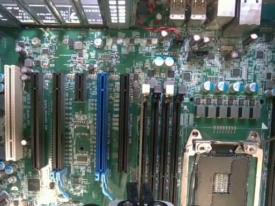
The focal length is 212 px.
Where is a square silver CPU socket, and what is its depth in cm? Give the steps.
Location: (220, 174)
Edge pixels: (181, 169), (261, 176)
Size in pixels = sqrt((261 - 181)**2 + (176 - 169)**2) = 80 px
Real size ~ 7.8 cm
Distance from the camera = focal length * real size / size in pixels = 212 * 7.8 / 80 = 20.7 cm
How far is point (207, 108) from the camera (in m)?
0.19
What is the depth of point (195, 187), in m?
0.20
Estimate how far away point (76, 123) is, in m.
0.20
